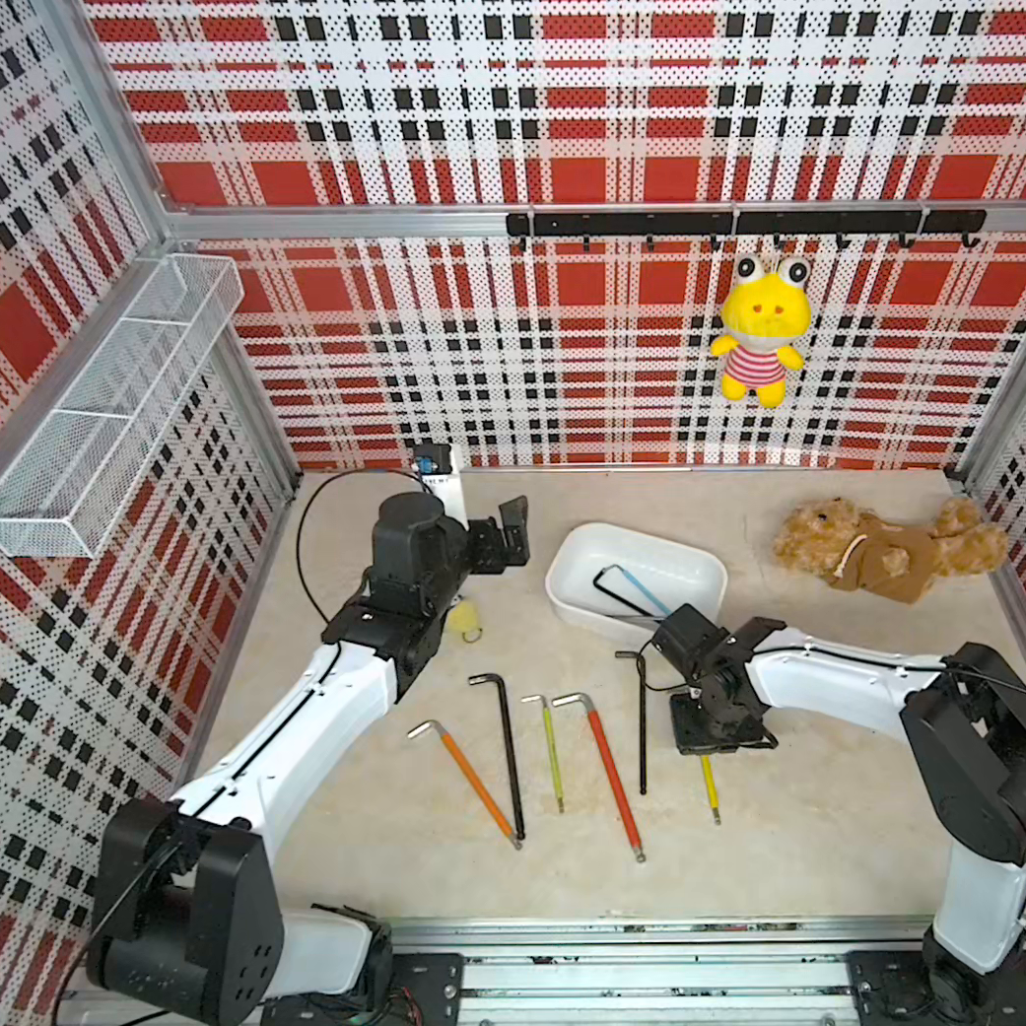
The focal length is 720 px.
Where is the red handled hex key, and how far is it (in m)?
(609, 761), 0.912 m
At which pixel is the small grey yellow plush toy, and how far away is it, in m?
(464, 619), 1.026 m
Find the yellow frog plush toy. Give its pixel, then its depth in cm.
(767, 307), 93.1 cm
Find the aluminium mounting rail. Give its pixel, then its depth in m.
(551, 1011), 0.742 m
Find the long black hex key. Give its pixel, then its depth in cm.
(516, 806), 87.5 cm
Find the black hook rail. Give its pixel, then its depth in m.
(901, 223), 0.917 m
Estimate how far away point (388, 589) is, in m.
0.635
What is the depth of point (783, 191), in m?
0.910
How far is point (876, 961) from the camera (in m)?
0.762
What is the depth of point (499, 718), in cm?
94.9
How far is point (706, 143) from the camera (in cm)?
86.2
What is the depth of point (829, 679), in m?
0.594
